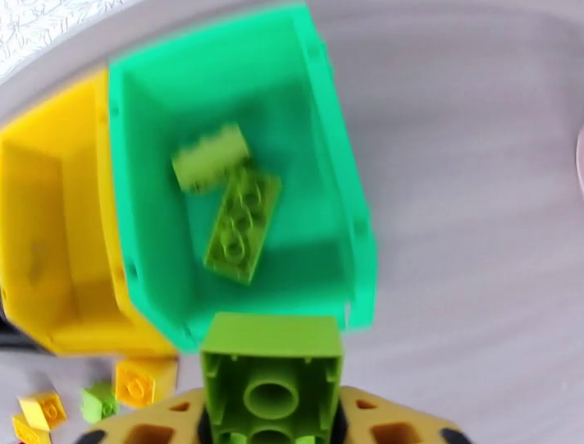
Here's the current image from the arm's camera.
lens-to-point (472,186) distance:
0.218 m
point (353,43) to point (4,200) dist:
0.282 m
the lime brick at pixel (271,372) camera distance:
0.070 m
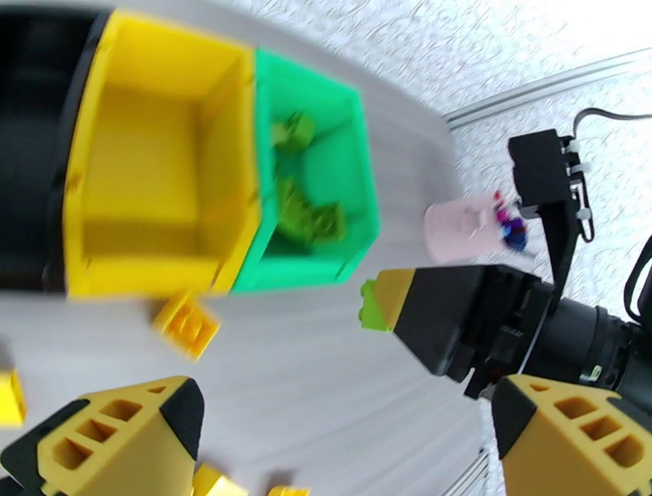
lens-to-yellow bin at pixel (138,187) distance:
0.220 m
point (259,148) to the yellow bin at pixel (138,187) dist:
0.099 m
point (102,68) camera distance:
0.140 m
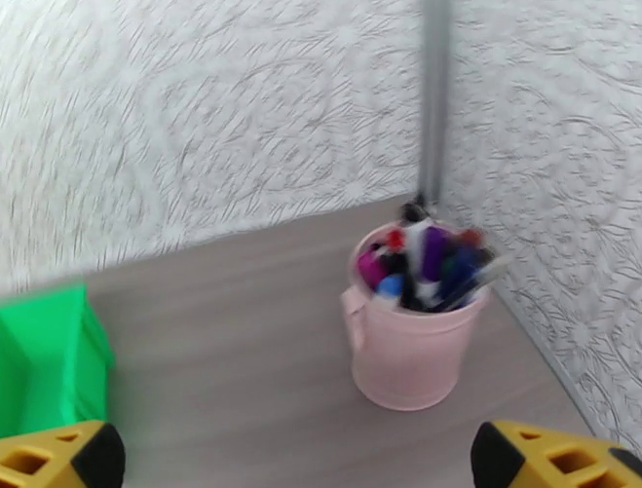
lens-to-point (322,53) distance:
0.436 m
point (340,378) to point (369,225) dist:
0.216 m
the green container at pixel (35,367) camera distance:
0.329 m
